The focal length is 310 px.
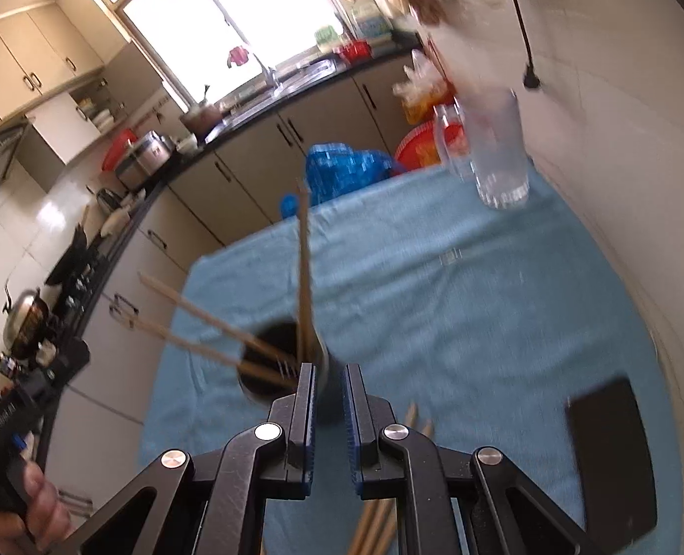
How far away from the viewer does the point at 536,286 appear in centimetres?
28.6

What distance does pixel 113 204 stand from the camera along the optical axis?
4.606 ft

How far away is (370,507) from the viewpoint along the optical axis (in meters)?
0.216

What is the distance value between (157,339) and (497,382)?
126.5 centimetres

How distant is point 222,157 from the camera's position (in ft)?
4.379

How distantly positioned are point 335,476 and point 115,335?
41.92 inches

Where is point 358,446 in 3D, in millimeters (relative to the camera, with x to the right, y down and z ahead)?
(5, 45, 73)

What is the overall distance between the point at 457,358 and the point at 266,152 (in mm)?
1343

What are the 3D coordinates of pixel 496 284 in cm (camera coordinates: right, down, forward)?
(17.3, 0.6, 31.0)

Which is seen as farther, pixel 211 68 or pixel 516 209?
pixel 211 68

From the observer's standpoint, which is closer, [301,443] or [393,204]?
[301,443]

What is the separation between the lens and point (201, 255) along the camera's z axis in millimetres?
1546

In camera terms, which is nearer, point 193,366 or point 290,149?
point 193,366

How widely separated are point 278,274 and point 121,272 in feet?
3.130

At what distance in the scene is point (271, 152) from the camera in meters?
1.342

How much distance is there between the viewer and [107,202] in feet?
4.521

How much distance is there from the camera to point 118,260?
1.009 metres

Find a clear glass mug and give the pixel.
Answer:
(500, 154)
